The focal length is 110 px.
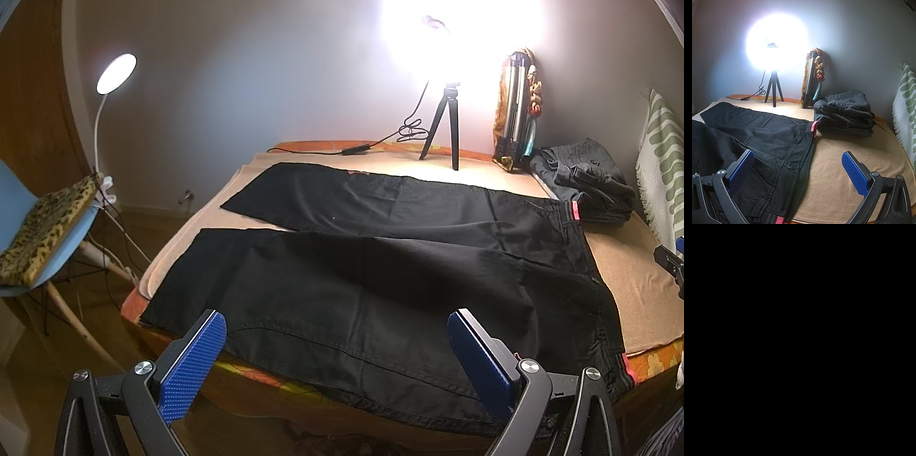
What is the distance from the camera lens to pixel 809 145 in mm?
293

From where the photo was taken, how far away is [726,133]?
314mm

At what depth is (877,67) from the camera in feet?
1.508

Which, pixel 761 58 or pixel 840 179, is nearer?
pixel 840 179

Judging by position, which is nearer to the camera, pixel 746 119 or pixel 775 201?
pixel 775 201

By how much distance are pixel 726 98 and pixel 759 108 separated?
0.369 meters

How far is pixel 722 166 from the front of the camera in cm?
17.7

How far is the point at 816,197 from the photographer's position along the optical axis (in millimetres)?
166

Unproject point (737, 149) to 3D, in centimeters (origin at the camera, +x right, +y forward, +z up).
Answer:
(-17.4, 23.0, -9.8)

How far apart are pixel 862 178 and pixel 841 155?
0.252 m

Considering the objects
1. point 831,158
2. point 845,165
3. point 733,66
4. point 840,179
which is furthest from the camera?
point 733,66

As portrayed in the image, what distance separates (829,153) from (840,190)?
126 mm

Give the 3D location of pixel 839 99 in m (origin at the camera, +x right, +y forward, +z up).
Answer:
(0.163, 0.473, 0.060)

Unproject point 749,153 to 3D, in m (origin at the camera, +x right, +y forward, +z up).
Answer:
(-0.054, 0.092, -0.041)

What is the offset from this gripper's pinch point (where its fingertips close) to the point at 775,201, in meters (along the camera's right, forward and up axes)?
(-0.043, 0.016, -0.121)

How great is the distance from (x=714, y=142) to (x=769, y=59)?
0.473 meters

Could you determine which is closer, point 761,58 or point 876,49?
point 876,49

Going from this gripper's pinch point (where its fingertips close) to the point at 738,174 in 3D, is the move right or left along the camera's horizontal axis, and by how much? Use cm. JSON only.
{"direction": "left", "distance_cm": 4.5}

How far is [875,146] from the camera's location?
1.074 ft

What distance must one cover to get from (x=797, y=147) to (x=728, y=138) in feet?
0.679

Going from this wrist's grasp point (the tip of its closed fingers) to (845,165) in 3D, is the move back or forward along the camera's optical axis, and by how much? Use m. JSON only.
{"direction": "back", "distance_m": 0.030}

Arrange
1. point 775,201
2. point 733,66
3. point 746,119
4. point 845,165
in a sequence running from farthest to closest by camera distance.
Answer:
1. point 733,66
2. point 746,119
3. point 775,201
4. point 845,165

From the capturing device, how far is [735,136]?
11.90 inches

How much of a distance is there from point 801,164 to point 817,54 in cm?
47.5

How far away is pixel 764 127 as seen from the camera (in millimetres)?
372

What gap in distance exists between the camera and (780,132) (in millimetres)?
339

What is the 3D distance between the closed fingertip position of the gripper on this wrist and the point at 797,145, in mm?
179
